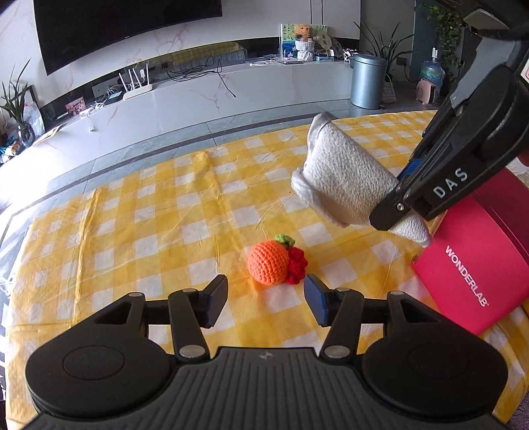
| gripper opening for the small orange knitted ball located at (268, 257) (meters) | 0.036 |
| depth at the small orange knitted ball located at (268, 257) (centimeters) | 20.8 |
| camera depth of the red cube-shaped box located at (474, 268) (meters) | 0.145 |
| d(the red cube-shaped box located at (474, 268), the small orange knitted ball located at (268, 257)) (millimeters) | 179 |
